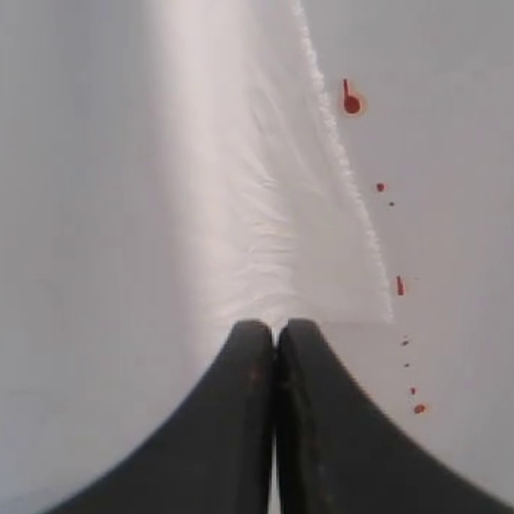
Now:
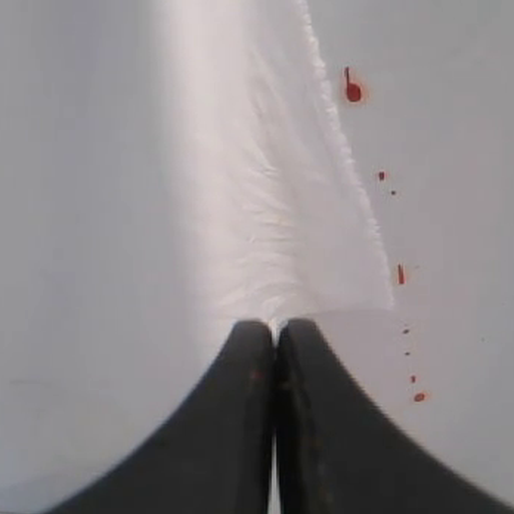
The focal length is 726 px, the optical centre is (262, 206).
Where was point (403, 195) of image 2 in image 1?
[402, 206]
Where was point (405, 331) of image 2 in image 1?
[404, 343]
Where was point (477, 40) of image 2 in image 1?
[475, 53]
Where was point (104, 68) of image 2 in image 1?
[103, 80]
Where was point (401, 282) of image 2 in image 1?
[399, 293]
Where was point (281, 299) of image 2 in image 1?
[280, 309]
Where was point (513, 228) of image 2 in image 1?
[511, 239]
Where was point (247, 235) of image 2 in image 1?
[245, 246]
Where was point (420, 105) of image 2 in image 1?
[418, 117]
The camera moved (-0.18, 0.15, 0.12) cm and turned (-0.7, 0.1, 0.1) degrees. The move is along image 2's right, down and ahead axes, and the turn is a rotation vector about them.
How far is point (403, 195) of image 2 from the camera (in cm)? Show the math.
Match in image 1: (402, 206)
Lens distortion: small
With the camera's turn undone = (402, 206) rotated by (0.7, -0.1, -0.1) degrees = (401, 197)
Disparity in x = 401 - 403 = -2 px, too small to triangulate
Estimated depth: about 50.2 cm
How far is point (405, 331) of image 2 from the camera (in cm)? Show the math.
Match in image 1: (404, 343)
Lens distortion: small
With the camera's turn undone = (404, 343) rotated by (0.7, -0.1, -0.1) degrees = (403, 334)
Disparity in y = 334 - 331 = 3 px, too small to triangulate
Estimated depth: about 54.8 cm
